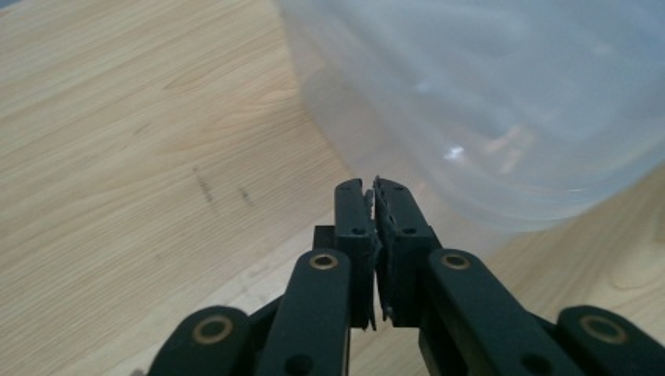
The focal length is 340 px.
Operator: How far does the spot at pixel 65,198 lie from the point of view of this shot? Measure in millimetres.
Robot: 221
Operator: How far does the spot at pixel 298,49 lie from the point of view of this shot? Measure in millimetres.
Robot: 268
Operator: How far does the spot at pixel 212,140 lie from the point of view of this shot? Measure in millimetres.
Robot: 236
Operator: How far does the spot at pixel 646,273 lie from the point of view of this shot? Measure in millimetres.
Robot: 185
Operator: How far does the spot at pixel 148,198 lie from the point of view of this shot? Measure in millimetres.
Robot: 218
Operator: How far does the spot at pixel 273,52 lie from the point of view of this shot? Measure in millimetres.
Robot: 270
